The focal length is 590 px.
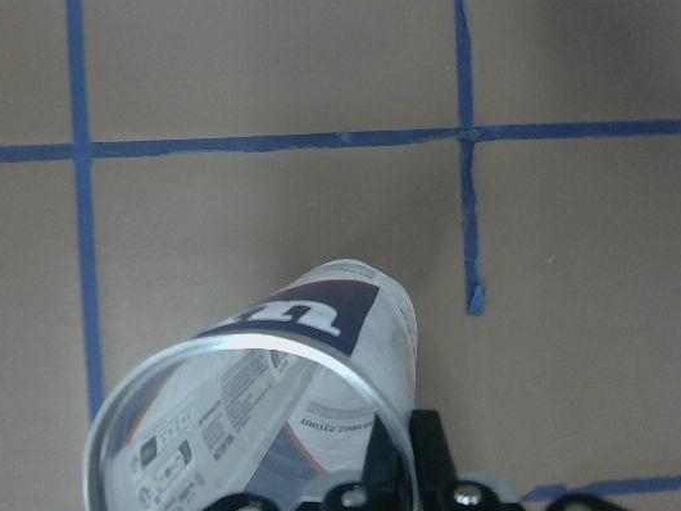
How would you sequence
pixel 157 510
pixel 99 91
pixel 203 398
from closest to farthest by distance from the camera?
pixel 157 510 < pixel 203 398 < pixel 99 91

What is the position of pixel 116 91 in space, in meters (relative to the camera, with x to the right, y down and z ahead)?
(-0.142, -0.104, 0.375)

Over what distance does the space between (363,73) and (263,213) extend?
0.110 metres

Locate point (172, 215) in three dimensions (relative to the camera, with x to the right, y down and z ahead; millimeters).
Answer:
(-107, -25, 379)

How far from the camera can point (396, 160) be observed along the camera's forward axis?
0.379 metres

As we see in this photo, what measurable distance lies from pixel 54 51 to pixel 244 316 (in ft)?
0.962

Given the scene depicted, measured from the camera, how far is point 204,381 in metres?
0.195

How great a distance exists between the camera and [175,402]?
0.186 meters

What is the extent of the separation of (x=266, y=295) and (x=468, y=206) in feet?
0.467

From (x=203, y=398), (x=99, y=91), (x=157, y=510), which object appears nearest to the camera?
(x=157, y=510)

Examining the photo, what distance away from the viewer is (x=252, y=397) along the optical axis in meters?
0.207

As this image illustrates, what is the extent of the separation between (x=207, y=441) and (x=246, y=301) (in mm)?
196

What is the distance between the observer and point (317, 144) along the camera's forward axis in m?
0.378

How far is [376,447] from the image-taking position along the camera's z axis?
0.139m

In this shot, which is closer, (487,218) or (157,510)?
(157,510)

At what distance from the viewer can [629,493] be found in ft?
1.282

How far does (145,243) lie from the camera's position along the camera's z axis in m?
0.380

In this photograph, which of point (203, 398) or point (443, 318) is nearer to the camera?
point (203, 398)

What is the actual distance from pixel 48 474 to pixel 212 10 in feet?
1.025

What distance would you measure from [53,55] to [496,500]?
37.6 centimetres

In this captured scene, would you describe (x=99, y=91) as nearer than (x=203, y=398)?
No

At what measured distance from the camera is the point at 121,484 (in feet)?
0.553

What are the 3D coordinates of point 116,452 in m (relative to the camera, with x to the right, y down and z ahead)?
(-0.063, 0.055, 0.170)
